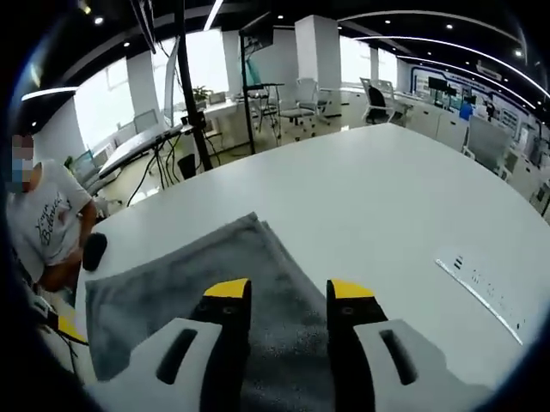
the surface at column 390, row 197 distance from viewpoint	28.0 centimetres.
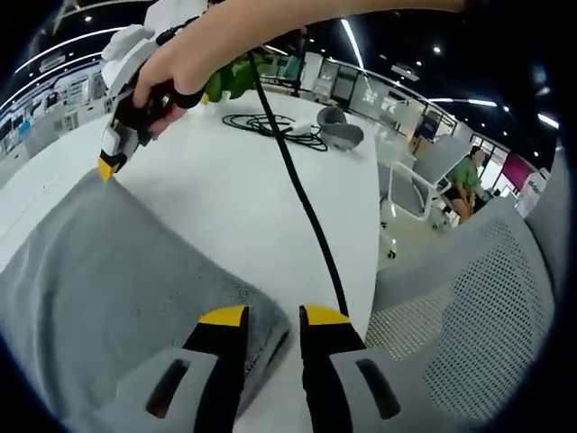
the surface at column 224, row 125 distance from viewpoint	45.3 centimetres.
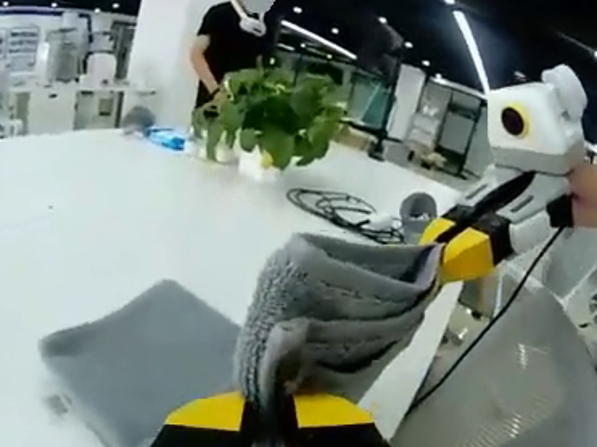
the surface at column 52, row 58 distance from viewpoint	246.9 centimetres.
